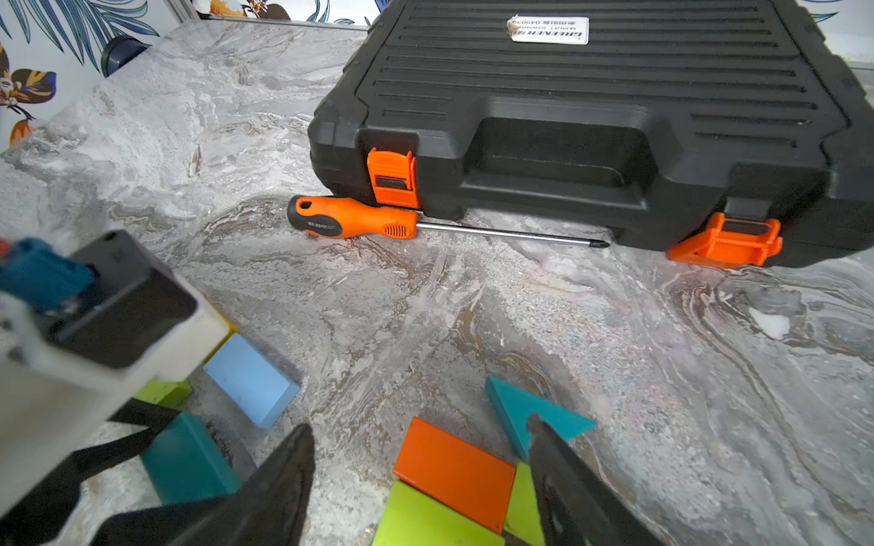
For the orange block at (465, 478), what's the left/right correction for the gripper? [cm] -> Right 2.1cm
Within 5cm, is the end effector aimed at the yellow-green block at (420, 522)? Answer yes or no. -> No
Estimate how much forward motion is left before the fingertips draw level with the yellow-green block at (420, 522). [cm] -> 2.1cm
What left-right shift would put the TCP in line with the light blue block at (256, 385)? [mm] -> Left 109mm
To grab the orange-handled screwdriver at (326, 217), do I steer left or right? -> Left
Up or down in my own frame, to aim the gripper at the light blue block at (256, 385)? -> Down
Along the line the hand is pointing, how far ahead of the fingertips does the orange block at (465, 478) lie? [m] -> 0.035m
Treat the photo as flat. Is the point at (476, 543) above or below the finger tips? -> Below
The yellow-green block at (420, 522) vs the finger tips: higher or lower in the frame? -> Lower
